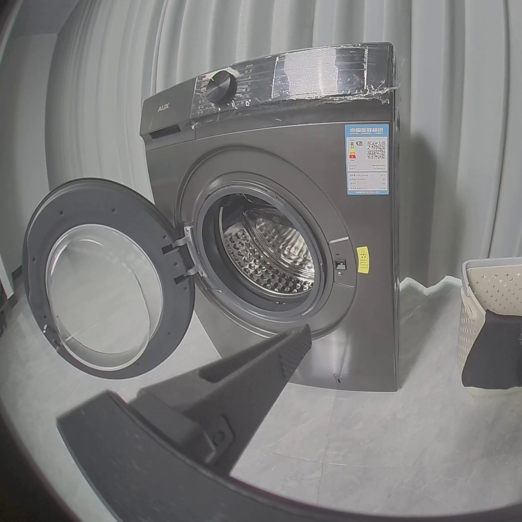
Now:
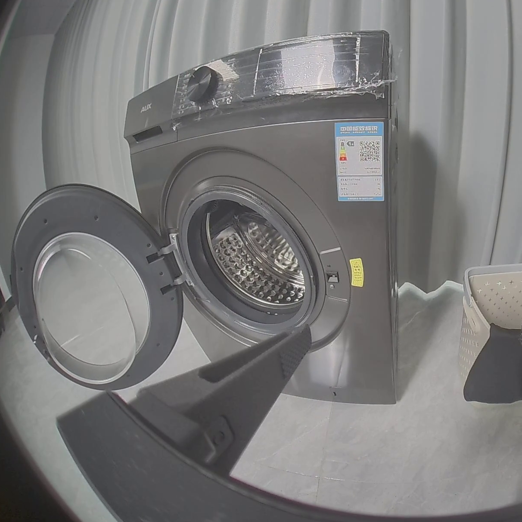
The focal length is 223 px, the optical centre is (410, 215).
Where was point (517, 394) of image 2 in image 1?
[513, 380]
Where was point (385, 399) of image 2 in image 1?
[386, 387]
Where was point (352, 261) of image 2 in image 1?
[359, 249]
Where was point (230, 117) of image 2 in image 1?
[248, 118]
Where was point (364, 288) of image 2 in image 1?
[369, 275]
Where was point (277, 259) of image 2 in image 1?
[283, 253]
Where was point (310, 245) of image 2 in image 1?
[320, 235]
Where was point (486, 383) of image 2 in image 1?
[483, 369]
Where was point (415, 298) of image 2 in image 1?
[416, 292]
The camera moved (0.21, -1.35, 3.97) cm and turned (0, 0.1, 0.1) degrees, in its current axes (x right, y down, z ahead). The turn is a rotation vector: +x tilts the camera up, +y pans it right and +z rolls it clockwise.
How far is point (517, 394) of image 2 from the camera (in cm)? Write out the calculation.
Same point in image 1: (513, 380)
Lens distortion: too large to triangulate
Estimated depth ~ 39.9 cm
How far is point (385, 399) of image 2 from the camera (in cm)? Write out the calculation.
Same point in image 1: (386, 387)
Lens distortion: too large to triangulate
Estimated depth ~ 51.4 cm
